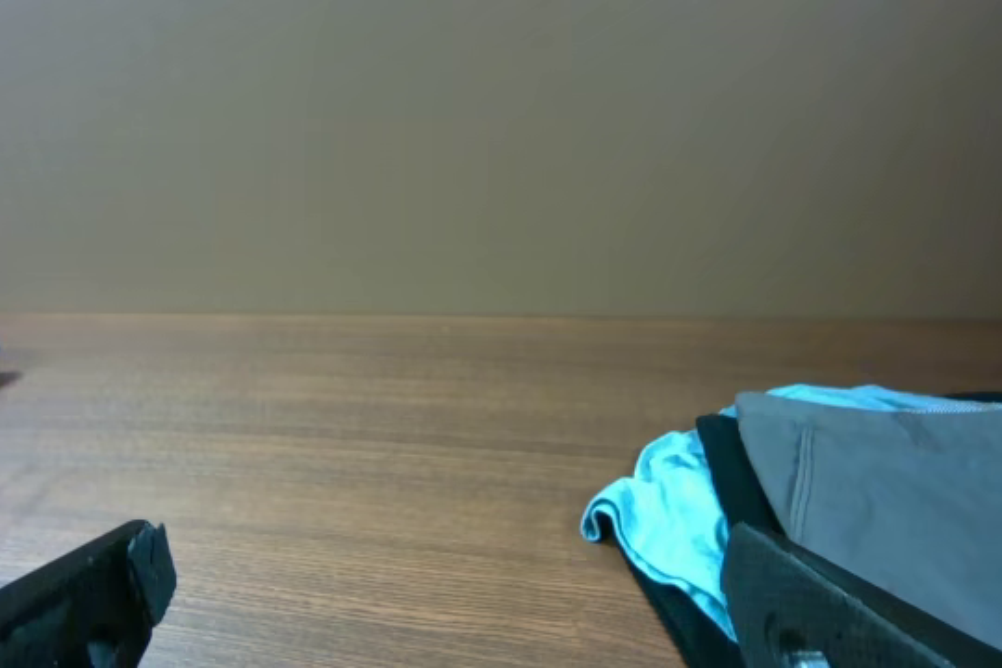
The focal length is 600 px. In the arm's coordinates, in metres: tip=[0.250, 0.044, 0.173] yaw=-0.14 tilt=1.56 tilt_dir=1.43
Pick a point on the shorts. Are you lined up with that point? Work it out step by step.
Shorts: at (917, 485)
Going straight down, the gripper lands: below the image
Error right in the image ≈ 0.248 m
Error up in the image ≈ 0.190 m
Image right, in the arm's axes = (cos(yaw), sin(yaw)) = (cos(-0.14), sin(-0.14)) = (0.990, -0.140)
Image up, in the arm's axes = (-sin(yaw), cos(yaw)) = (0.140, 0.990)
Move = error right × image right + error up × image up = 0.248 × (0.990, -0.140) + 0.190 × (0.140, 0.990) = (0.272, 0.153) m
New position = tip + move = (0.250, 0.044) + (0.272, 0.153) = (0.522, 0.197) m
Distance to move = √(0.272² + 0.153²) = 0.312 m
Lined up (within 0.02 m)? 0.312 ≥ 0.02, so no
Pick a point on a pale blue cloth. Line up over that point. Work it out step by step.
Pale blue cloth: at (665, 511)
Going straight down, the gripper lands: below the image
Error right in the image ≈ 0.109 m
Error up in the image ≈ 0.186 m
Image right, in the arm's axes = (cos(yaw), sin(yaw)) = (cos(-0.14), sin(-0.14)) = (0.990, -0.140)
Image up, in the arm's axes = (-sin(yaw), cos(yaw)) = (0.140, 0.990)
Move = error right × image right + error up × image up = 0.109 × (0.990, -0.140) + 0.186 × (0.140, 0.990) = (0.134, 0.169) m
New position = tip + move = (0.250, 0.044) + (0.134, 0.169) = (0.384, 0.213) m
Distance to move = √(0.134² + 0.169²) = 0.216 m
Lined up already (within 0.02 m)? 0.216 ≥ 0.02, so no
